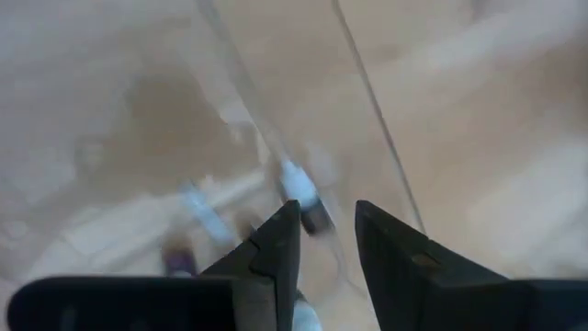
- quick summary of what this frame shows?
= A blurry view past black gripper fingers of some light blue and dark objects on a pale tan surface.
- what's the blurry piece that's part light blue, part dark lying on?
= It's on a pale tan surface.
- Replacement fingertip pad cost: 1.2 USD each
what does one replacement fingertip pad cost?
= One replacement fingertip pad costs 1.2 USD.
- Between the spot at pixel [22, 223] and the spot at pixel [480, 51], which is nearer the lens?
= spot at pixel [22, 223]
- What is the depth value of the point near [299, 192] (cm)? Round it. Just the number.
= 17
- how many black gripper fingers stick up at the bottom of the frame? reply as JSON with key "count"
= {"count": 2}
